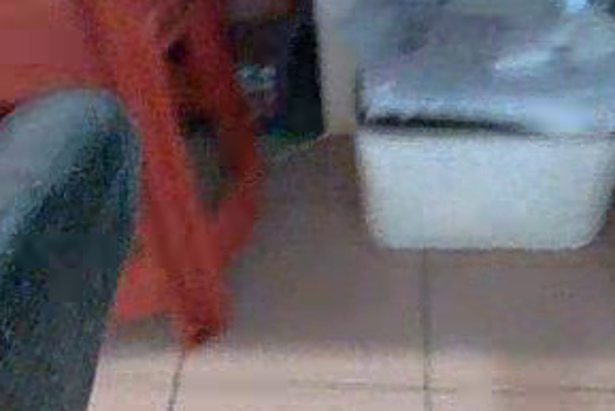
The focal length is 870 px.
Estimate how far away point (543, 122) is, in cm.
92.9
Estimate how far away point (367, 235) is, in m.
1.117
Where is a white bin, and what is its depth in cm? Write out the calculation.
Pixel: (443, 188)
Endpoints: (363, 186), (612, 193)
Size in pixels = sqrt((612 - 363)^2 + (193 - 186)^2) = 249 px
Actual size ≈ 29.2 cm
Distance = focal length * actual size / size in pixels = 870 * 29.2 / 249 = 102.0 cm
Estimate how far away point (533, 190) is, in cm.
101.0
